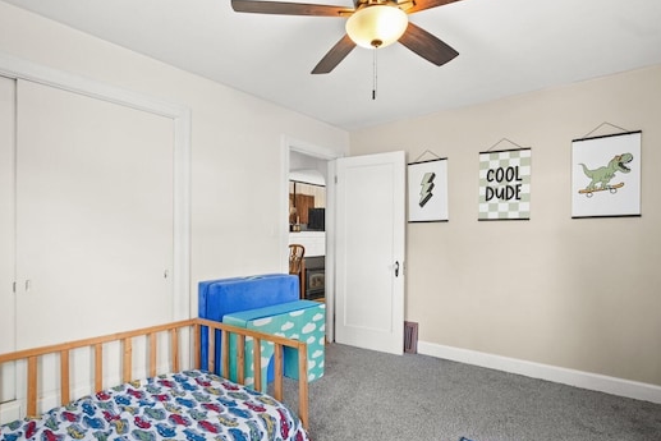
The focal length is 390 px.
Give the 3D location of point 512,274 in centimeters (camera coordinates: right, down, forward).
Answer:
(154, 46, 338)

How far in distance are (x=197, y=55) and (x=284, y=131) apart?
117cm

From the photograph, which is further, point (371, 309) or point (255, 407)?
point (371, 309)

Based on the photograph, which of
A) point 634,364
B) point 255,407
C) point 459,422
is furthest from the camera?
point 634,364

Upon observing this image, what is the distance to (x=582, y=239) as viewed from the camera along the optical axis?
3076mm

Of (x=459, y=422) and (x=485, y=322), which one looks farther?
(x=485, y=322)

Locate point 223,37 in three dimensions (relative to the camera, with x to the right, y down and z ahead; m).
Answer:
(-0.66, -1.10, 2.41)

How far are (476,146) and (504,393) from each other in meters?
2.07

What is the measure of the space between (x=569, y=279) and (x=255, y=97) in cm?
295

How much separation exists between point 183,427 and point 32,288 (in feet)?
3.79

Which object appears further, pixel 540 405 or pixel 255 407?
pixel 540 405

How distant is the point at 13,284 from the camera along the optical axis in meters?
2.00

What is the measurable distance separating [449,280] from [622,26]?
2.23m

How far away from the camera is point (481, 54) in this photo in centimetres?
265

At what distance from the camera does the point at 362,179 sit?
4107 millimetres

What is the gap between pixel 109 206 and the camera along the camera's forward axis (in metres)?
2.41

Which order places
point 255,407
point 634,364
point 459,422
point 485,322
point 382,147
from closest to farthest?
point 255,407 < point 459,422 < point 634,364 < point 485,322 < point 382,147

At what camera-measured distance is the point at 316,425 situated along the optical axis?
2.34 m

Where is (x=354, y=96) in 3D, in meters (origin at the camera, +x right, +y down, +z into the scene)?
(0.20, -1.05, 3.42)

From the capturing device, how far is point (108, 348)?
7.79 feet

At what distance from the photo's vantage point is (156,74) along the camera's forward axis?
2.68 metres

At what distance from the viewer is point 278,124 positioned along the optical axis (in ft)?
11.8

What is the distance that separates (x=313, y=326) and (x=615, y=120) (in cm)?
273
